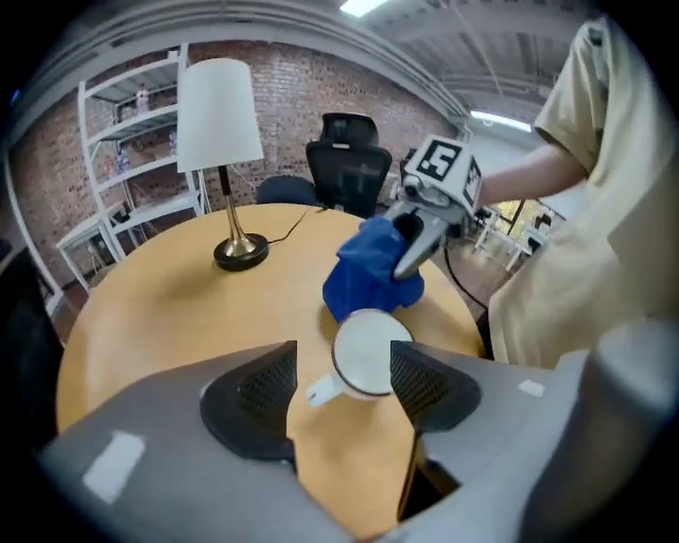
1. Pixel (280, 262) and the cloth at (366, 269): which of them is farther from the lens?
pixel (280, 262)
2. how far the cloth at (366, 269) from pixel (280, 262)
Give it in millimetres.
233
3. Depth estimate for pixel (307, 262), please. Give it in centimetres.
36.2
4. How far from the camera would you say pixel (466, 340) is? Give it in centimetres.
23.5
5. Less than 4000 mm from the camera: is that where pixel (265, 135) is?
Yes.
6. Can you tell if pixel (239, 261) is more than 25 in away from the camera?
No.
